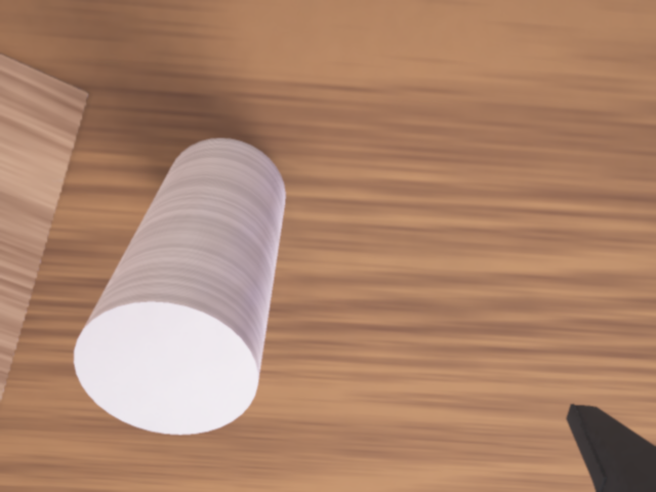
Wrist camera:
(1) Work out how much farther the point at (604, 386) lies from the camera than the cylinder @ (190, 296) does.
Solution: 106 mm.
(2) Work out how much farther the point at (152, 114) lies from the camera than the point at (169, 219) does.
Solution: 32 mm.
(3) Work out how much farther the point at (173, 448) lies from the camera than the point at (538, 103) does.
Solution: 76 mm.
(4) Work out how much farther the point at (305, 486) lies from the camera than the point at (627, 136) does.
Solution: 84 mm.
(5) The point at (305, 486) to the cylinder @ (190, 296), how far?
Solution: 166 mm.
